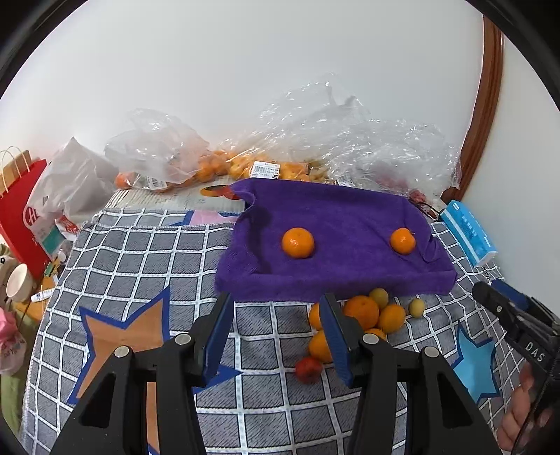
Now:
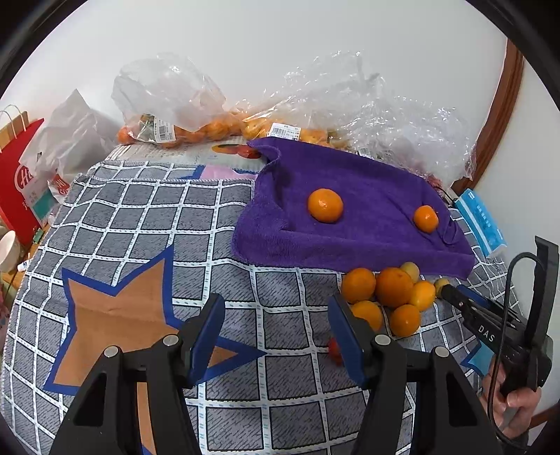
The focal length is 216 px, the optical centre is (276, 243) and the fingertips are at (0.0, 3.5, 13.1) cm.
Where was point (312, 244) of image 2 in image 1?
[279, 283]
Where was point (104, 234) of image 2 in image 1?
[112, 277]
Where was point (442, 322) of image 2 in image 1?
[416, 340]
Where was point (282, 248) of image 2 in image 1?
[254, 288]
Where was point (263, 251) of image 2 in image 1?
[239, 291]
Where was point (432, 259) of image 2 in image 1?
[406, 282]
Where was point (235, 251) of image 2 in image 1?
[217, 291]
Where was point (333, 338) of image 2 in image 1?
[301, 359]
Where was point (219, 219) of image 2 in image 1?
[206, 263]
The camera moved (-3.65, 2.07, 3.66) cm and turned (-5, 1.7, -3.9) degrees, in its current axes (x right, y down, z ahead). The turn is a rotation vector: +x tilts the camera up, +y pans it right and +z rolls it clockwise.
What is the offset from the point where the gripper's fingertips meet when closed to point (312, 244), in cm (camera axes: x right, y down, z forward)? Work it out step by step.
Match in image 1: (279, 283)
Lens distortion: small
Without the rotation = (279, 283) rotated by (5, -1.7, 3.9) degrees = (271, 264)
Parallax in x = 271 - 312 = -41 px
Pixels from centre = 271 - 276 = -5 px
Depth = (focal length × move right - pixels from centre × move ahead) / parallax = (216 × (-3.65) - (-5) × 3.66) / (-41) = (-788.4 - (-18.3)) / (-41) = -770.1 / (-41) = 18.8 cm
Right of the camera = (x - centre x) × depth / focal length = (312 - 276) × 18.8 / 216 = 3.1 cm
Down from the camera = (y - centre y) × depth / focal length = (244 - 243) × 18.8 / 216 = 0.1 cm
From the fingertips = (right, down, depth) - fingertips = (3.1, 0.1, 18.8) - (0.0, 3.5, 13.1) = (3.1, -3.4, 5.7) cm
Between the fingers? no
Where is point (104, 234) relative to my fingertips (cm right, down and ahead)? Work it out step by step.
Match in image 1: (112, 277)
Lens distortion: too large to triangulate
Estimated depth ≈ 17.9 cm
Right of the camera ≈ -18.6 cm
Down from the camera ≈ -1.0 cm
From the fingertips = (right, down, depth) - fingertips = (-18.6, -1.0, 17.9) - (0.0, 3.5, 13.1) = (-18.6, -4.5, 4.8) cm
Between the fingers? no
